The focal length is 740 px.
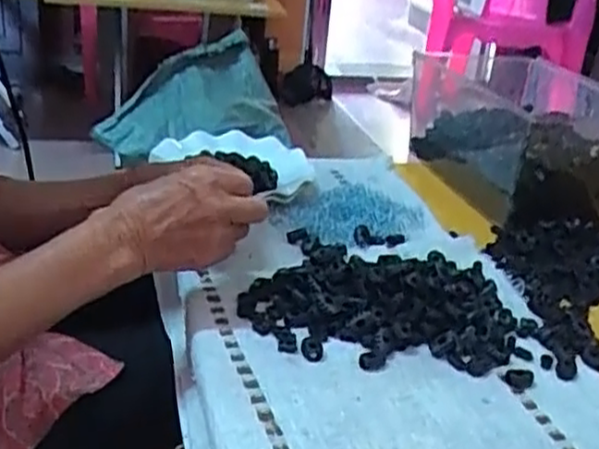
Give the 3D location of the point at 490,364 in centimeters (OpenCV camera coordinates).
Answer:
(15.4, 11.3, 59.2)

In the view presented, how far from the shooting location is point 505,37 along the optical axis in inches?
96.49

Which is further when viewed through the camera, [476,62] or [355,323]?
[476,62]

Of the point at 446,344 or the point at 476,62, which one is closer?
the point at 446,344

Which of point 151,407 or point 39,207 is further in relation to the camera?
point 39,207

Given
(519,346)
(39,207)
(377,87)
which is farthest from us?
(377,87)

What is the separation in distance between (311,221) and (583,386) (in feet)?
1.03

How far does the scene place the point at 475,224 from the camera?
2.785ft

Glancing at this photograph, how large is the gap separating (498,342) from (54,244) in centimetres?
36.0

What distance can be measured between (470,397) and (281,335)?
0.16 metres

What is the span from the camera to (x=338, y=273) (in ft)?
2.13

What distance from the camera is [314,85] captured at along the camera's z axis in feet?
8.39

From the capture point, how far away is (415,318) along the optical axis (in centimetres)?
61.1

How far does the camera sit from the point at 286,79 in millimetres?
2387

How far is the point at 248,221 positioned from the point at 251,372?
0.12 m

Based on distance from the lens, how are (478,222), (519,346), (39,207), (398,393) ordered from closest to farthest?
1. (398,393)
2. (519,346)
3. (39,207)
4. (478,222)

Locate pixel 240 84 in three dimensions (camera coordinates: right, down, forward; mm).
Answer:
(-104, -249, 1319)

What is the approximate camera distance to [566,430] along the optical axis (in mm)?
538

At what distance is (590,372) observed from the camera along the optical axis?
1.968 feet

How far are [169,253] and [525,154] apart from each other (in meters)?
0.42

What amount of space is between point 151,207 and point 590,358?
1.256 feet

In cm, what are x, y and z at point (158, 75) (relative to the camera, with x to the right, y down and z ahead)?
(-21.7, -23.0, 114.6)

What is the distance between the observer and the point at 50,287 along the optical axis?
0.51 metres
